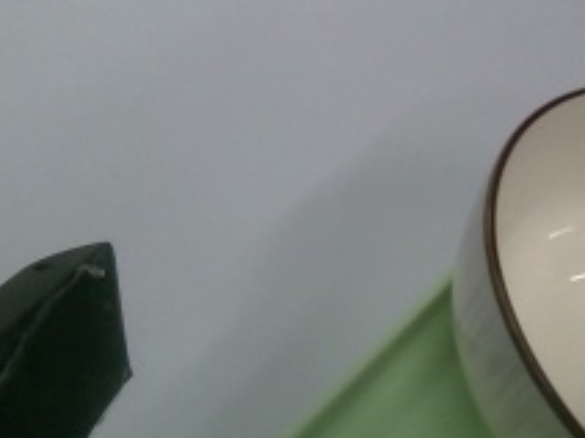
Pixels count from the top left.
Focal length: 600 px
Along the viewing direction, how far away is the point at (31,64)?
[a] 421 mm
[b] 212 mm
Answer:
[b] 212 mm
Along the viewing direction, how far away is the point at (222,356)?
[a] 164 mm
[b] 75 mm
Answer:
[a] 164 mm
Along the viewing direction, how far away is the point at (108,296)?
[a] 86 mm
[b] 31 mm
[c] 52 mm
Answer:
[a] 86 mm
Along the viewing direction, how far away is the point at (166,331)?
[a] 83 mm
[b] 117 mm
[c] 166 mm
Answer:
[c] 166 mm
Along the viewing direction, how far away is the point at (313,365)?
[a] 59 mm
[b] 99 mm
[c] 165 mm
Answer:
[c] 165 mm
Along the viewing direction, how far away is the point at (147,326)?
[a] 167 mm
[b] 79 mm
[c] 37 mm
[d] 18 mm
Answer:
[a] 167 mm
